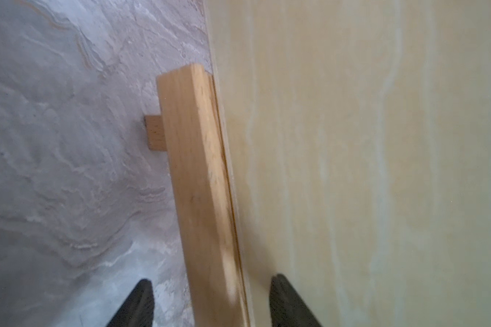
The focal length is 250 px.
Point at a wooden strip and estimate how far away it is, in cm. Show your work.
Pixel: (154, 121)
Edges: (153, 115), (157, 150)
Span in pixels = √((157 - 153)² + (150 - 115)²) = 35 px
Physical span ≈ 1.8 cm
Distance = focal length · physical span / span in pixels = 250 · 1.8 / 35 = 12.9 cm
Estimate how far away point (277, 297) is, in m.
0.083
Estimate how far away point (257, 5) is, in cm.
8.0
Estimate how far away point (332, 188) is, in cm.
8.3
